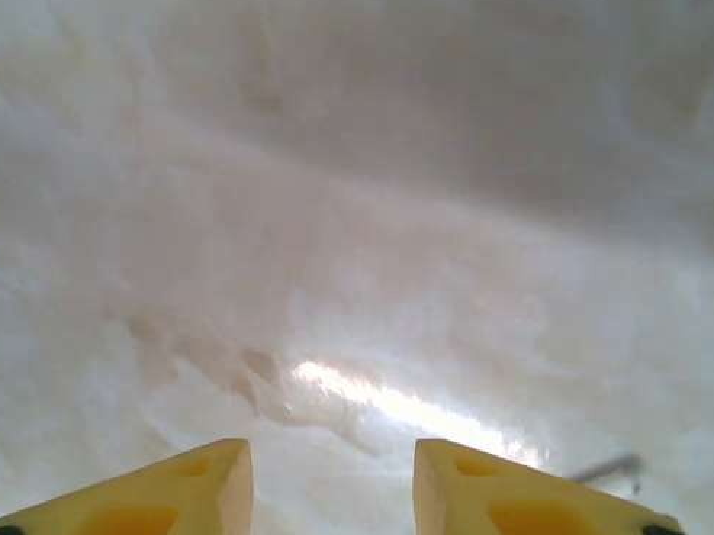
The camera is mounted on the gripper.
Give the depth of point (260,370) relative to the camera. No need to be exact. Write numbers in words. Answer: sixteen centimetres
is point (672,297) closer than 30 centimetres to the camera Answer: yes
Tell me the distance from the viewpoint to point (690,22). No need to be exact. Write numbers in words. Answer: eleven centimetres
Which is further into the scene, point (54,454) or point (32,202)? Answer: point (54,454)
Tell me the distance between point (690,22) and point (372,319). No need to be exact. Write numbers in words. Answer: nine centimetres
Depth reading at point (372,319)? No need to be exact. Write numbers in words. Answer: fourteen centimetres
